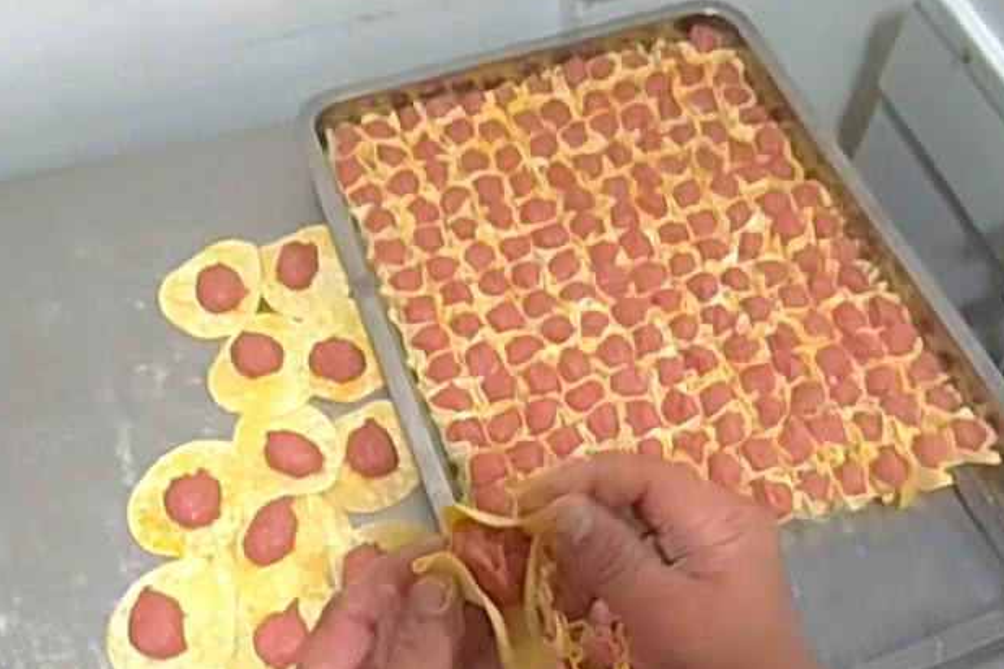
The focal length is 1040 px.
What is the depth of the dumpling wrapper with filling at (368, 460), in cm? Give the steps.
Opposite edges: (374, 400), (374, 513)
Actual size ≈ 7.8 cm
Size in the image = 513 − 400 = 113 px
Distance = focal length × actual size ÷ size in the image = 1040 × 7.8 ÷ 113 = 71.8 cm
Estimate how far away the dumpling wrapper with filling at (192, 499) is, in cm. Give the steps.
Opposite edges: (185, 444), (185, 556)
Actual size ≈ 7.5 cm
Size in the image = 556 − 444 = 112 px
Distance = focal length × actual size ÷ size in the image = 1040 × 7.5 ÷ 112 = 69.6 cm
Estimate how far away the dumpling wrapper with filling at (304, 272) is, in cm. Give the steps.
Opposite edges: (285, 236), (316, 319)
Actual size ≈ 6.6 cm
Size in the image = √((316 − 285)² + (319 − 236)²) = 89 px
Distance = focal length × actual size ÷ size in the image = 1040 × 6.6 ÷ 89 = 77.1 cm
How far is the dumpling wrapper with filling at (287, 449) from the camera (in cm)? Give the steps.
Opposite edges: (233, 447), (339, 447)
Actual size ≈ 7.3 cm
Size in the image = 339 − 233 = 106 px
Distance = focal length × actual size ÷ size in the image = 1040 × 7.3 ÷ 106 = 71.6 cm
